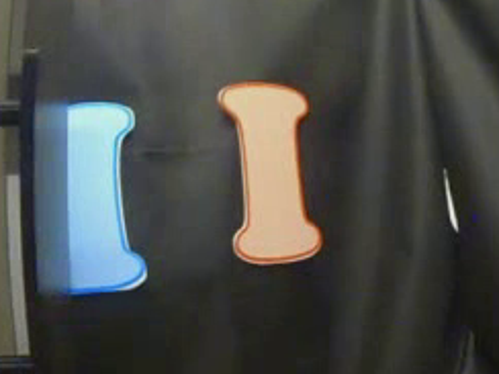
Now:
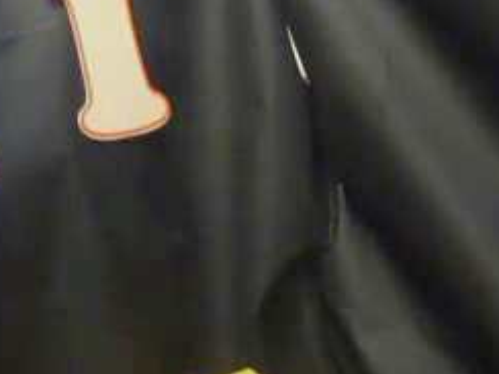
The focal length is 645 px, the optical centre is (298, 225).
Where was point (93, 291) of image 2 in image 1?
out of view
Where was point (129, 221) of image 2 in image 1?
[265, 341]
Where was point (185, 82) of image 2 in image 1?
[340, 216]
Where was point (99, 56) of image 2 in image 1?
[262, 182]
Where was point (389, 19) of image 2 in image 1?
out of view
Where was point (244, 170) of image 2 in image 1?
[383, 304]
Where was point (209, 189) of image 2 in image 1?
[347, 320]
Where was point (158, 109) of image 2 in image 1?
[310, 240]
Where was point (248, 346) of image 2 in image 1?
out of view
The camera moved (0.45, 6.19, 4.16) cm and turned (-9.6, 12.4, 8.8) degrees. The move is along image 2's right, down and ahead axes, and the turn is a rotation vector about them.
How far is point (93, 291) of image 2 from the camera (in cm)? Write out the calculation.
In image 1: out of view, so can't triangulate
Depth by eye ≈ 87.6 cm
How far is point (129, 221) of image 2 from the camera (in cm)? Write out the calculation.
In image 1: (265, 341)
Lens distortion: too large to triangulate
Depth by eye ≈ 90.3 cm
